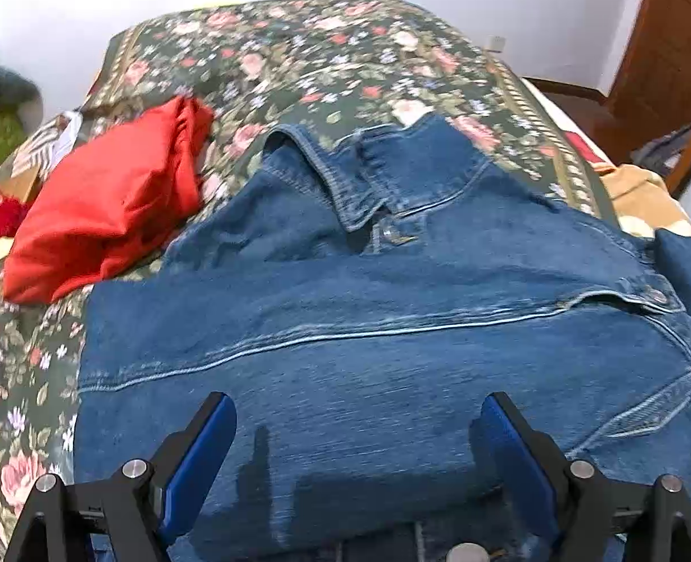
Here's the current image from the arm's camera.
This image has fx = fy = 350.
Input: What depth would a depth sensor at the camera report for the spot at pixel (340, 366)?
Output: 16.1 centimeters
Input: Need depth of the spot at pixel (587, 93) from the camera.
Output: 153.8 centimeters
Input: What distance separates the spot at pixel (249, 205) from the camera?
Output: 22.1 centimeters
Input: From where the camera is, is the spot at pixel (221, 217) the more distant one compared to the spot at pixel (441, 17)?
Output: no
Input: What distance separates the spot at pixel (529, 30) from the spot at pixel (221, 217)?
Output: 184.8 centimeters
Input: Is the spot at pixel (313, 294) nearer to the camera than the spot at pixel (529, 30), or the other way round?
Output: the spot at pixel (313, 294)
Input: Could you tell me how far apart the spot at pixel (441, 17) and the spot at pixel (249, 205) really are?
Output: 153.0 centimeters
